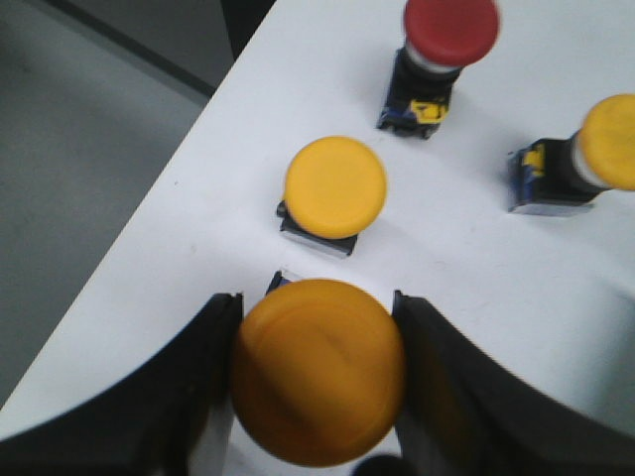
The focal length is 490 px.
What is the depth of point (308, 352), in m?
0.10
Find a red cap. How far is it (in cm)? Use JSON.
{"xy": [450, 32], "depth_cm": 18.8}
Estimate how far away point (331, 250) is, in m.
0.23
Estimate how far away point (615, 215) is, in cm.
25.8
